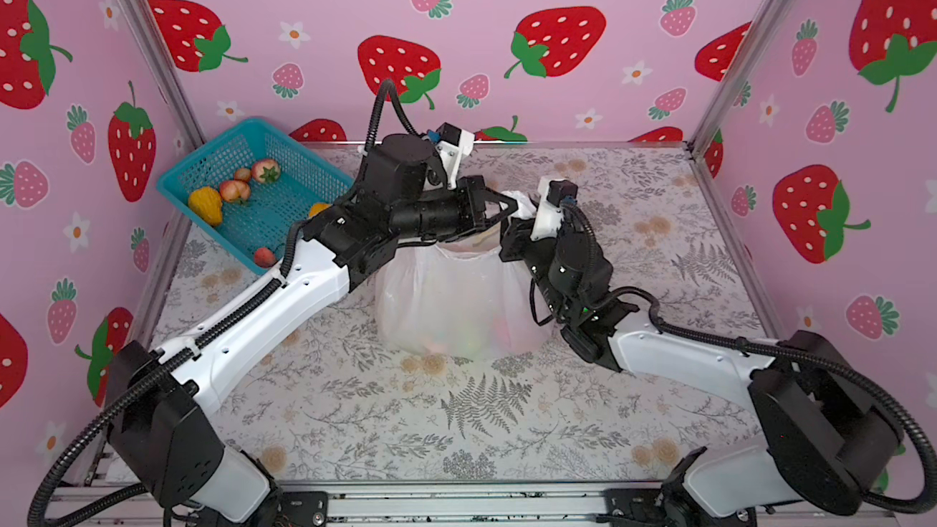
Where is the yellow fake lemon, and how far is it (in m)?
(207, 201), 1.068 m
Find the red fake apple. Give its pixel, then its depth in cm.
(233, 191), 108.9 cm
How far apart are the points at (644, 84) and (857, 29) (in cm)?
38.8
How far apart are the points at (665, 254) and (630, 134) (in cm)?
35.3
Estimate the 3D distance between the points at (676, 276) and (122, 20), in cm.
115.7
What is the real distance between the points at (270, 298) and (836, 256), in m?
0.907
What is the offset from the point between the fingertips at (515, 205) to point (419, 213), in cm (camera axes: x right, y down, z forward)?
-12.9, 0.8, -9.1
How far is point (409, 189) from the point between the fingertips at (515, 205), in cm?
19.0
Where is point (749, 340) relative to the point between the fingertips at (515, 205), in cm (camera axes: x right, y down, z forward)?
19.0, 12.7, -20.0
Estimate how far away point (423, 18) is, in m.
1.030
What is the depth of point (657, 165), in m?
1.212
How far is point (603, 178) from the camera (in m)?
1.187
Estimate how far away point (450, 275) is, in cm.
76.2
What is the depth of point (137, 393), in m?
0.401
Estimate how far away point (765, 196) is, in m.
1.035
